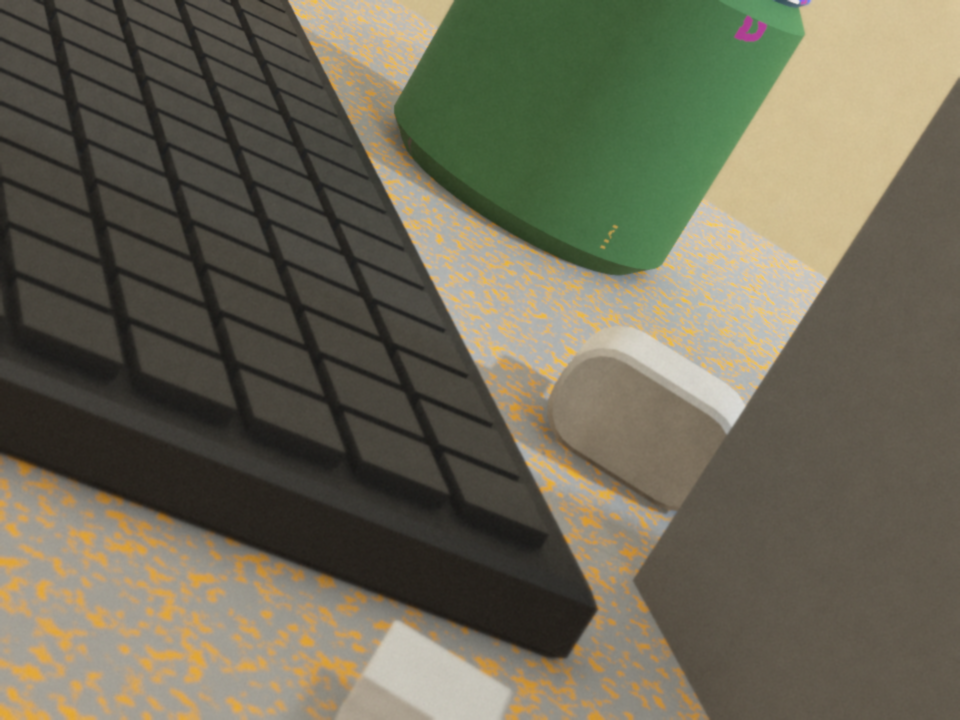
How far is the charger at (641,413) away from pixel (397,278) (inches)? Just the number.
2.2
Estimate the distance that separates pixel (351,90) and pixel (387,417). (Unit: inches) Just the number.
10.8
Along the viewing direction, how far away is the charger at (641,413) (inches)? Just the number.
18.4
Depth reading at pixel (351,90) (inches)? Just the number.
25.3
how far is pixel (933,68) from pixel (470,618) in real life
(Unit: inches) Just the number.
132.8
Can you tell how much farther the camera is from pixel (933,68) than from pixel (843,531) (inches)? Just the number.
128.1
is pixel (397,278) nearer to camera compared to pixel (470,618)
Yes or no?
No
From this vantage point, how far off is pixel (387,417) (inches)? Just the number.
15.0
